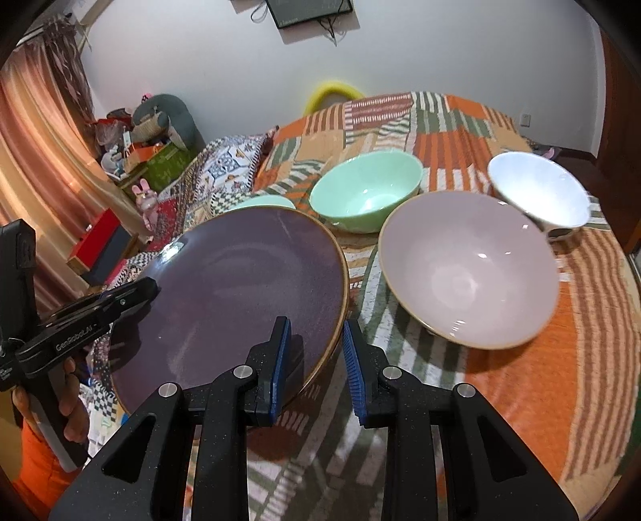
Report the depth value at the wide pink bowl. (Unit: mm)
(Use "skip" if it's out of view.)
197

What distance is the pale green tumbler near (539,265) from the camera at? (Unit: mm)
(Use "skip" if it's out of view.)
skip

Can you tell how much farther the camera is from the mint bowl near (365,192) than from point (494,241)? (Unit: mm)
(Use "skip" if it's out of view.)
146

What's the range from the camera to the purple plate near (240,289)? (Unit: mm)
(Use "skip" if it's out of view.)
169

